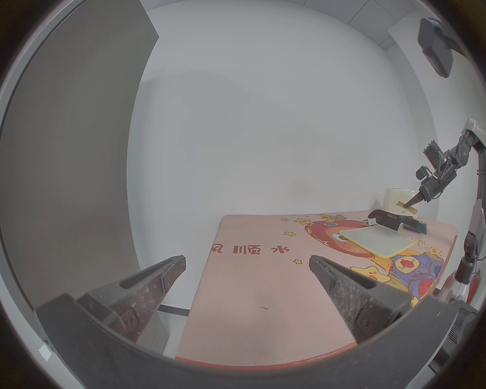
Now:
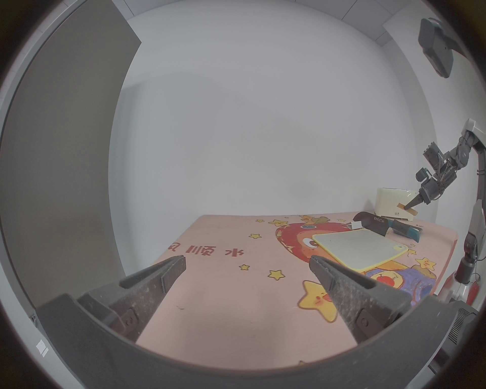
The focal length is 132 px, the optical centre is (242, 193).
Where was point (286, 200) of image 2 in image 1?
[305, 199]
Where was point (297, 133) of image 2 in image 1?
[315, 135]
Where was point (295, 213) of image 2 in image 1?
[313, 211]
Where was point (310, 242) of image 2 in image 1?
[339, 237]
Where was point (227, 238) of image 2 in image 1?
[264, 236]
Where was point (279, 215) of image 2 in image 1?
[299, 214]
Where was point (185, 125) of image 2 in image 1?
[206, 124]
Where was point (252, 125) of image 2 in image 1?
[274, 127]
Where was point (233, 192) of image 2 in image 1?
[256, 192]
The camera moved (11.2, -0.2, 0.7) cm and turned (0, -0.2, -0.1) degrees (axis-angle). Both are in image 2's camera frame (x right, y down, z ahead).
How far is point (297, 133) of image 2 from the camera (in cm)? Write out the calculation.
Match in image 1: (315, 135)
Lens distortion: too large to triangulate
Depth by eye ~ 61.0 cm
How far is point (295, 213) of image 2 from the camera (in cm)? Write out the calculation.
Match in image 1: (313, 211)
Lens distortion: too large to triangulate
Depth by eye ~ 64.3 cm
